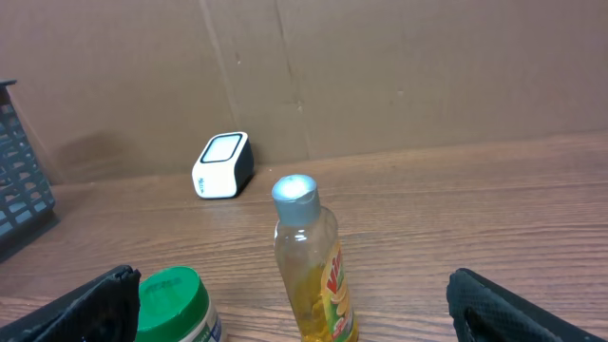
Question: Find x, y, z, in cm, such that the bottle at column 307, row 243 is at the fingertip point plus (x, y, z) along the camera axes x right, y up, z backward.
Answer: (0.4, -1.6, -11.6)

Question: Describe the smooth green plastic lid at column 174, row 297's position with the gripper's fingertips as the reference point: three values x, y, z in cm, camera axes x right, y up, z backward.
Answer: (-10.4, -7.1, -15.6)

